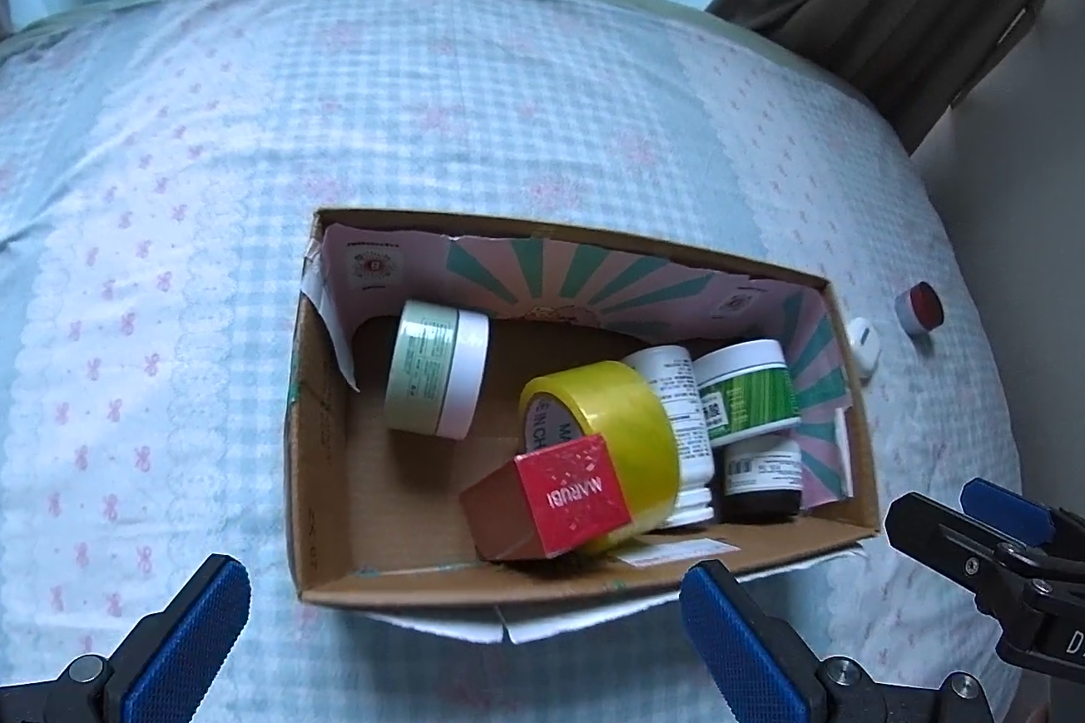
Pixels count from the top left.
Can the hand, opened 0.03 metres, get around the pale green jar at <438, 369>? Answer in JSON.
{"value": false}
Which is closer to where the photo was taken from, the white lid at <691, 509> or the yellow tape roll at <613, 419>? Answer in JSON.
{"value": "yellow tape roll"}
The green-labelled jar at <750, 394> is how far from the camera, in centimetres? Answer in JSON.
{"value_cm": 27.2}
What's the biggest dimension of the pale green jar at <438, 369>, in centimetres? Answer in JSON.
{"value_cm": 6.4}
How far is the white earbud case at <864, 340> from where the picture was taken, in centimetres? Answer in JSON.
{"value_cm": 36.2}
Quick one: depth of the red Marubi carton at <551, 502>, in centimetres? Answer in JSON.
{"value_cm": 19.3}
